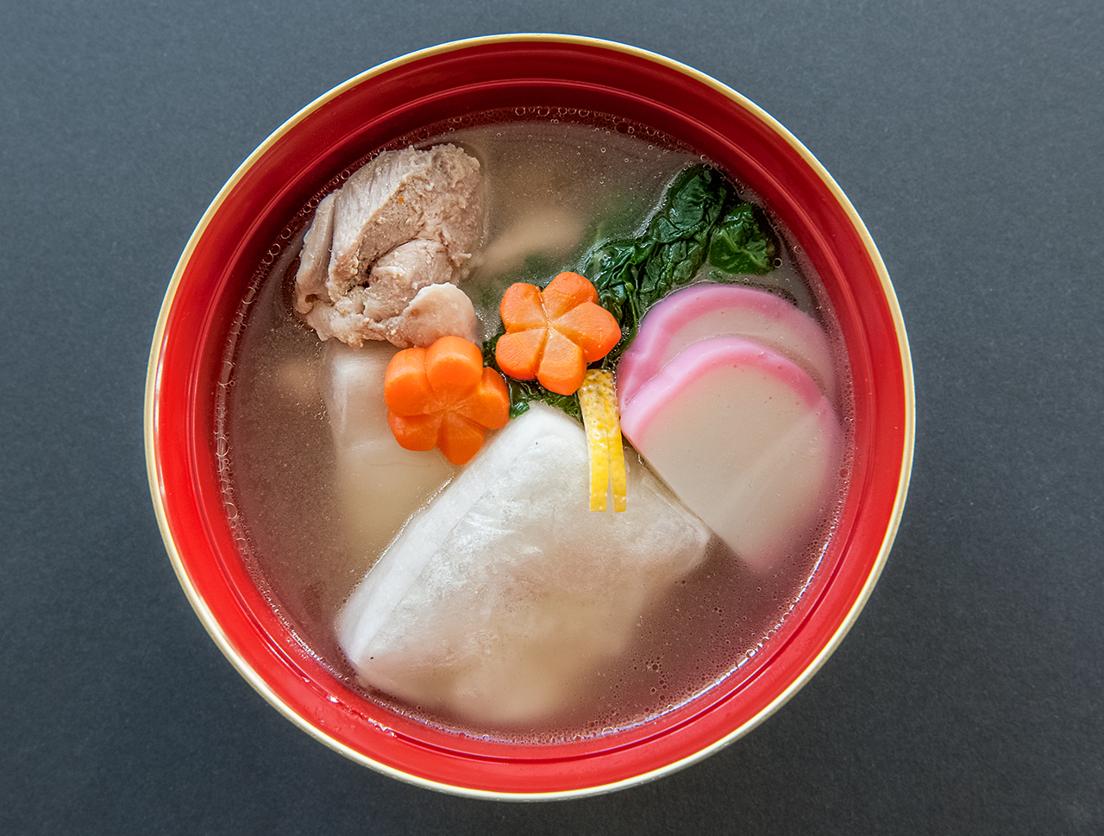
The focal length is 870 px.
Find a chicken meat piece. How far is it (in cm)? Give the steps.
Pixel: (393, 248)
Opposite edges: (324, 339), (461, 152)
Size in the image = sqrt((461 - 324)**2 + (339 - 152)**2) = 232 px
Physical size ~ 4.0 cm
Distance = focal length * physical size / size in the image = 870 * 4.0 / 232 = 15.0 cm
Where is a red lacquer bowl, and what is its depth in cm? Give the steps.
Pixel: (383, 124)
Opposite edges: (185, 582), (852, 212)
Size in the image = sqrt((852 - 185)**2 + (582 - 212)**2) = 763 px
Physical size ~ 12.6 cm
Distance = focal length * physical size / size in the image = 870 * 12.6 / 763 = 14.4 cm
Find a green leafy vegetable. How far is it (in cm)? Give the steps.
Pixel: (661, 263)
Opposite edges: (511, 391), (737, 201)
Size in the image = sqrt((737 - 511)**2 + (391 - 201)**2) = 295 px
Physical size ~ 5.2 cm
Distance = focal length * physical size / size in the image = 870 * 5.2 / 295 = 15.3 cm
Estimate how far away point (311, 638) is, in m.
0.155
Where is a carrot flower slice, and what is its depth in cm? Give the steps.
Pixel: (444, 399)
Opposite edges: (385, 373), (504, 424)
Size in the image = sqrt((504 - 385)**2 + (424 - 373)**2) = 129 px
Physical size ~ 2.2 cm
Distance = focal length * physical size / size in the image = 870 * 2.2 / 129 = 14.8 cm
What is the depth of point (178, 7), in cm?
16.9
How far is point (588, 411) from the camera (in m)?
0.148
